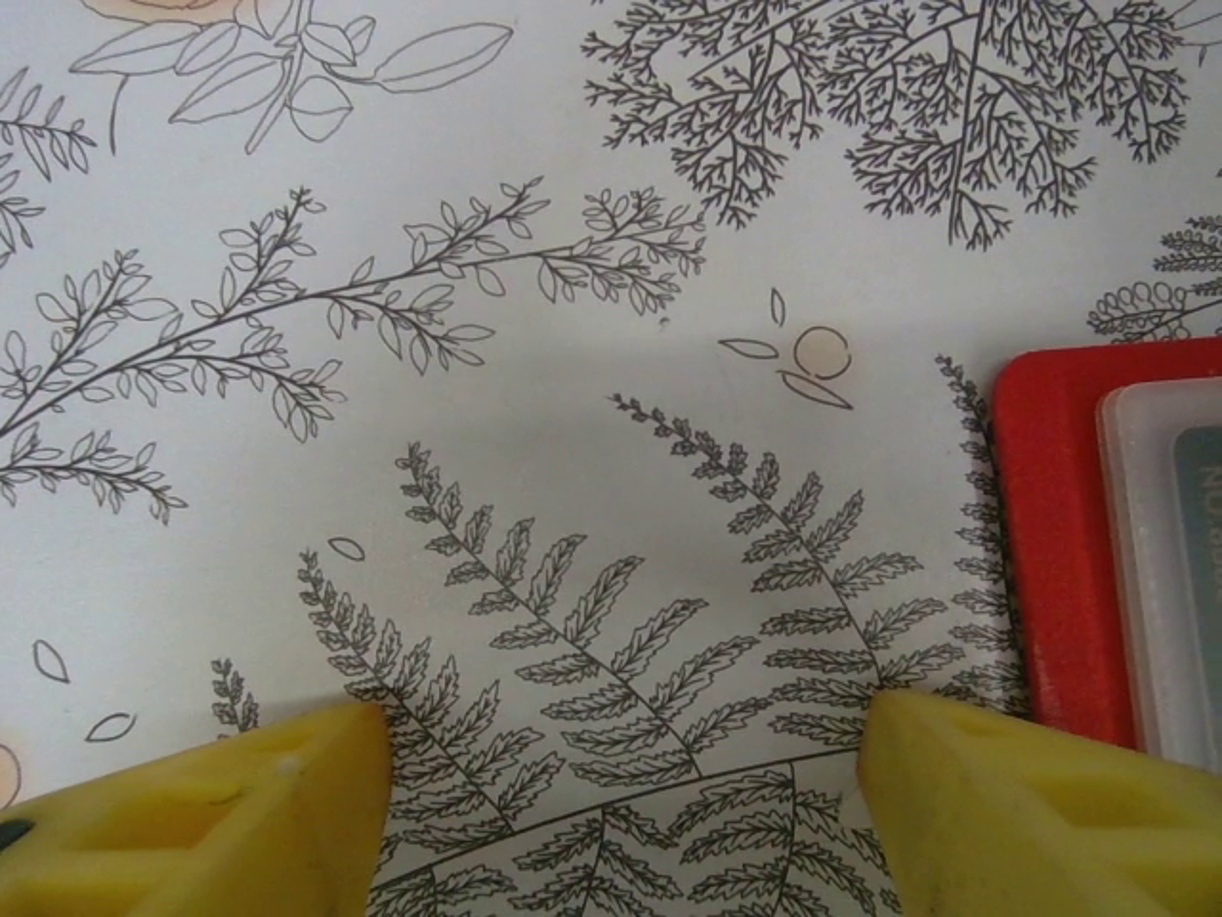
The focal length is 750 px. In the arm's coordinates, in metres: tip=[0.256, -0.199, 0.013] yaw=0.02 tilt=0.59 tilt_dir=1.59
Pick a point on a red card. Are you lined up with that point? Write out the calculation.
Red card: pixel (1051, 392)
Going straight down, the gripper lands at: (631, 730)
Gap right in the picture ≈ 0.054 m
Gap up in the picture ≈ 0.041 m
Picture right, in the arm's axes = (cos(yaw), sin(yaw)) = (cos(0.02), sin(0.02)) = (1.000, 0.020)
Picture up, in the arm's axes = (-sin(yaw), cos(yaw)) = (-0.020, 1.000)
Move = gap right · picture right + gap up · picture up = 0.054 · (1.000, 0.020) + 0.041 · (-0.020, 1.000) = (0.053, 0.042) m
Goal = tip + move = (0.256, -0.199) + (0.053, 0.042) = (0.309, -0.157) m
Distance to move = √(0.053² + 0.042²) = 0.068 m
Lined up (within 0.02 m)? 0.068 ≥ 0.02, so no
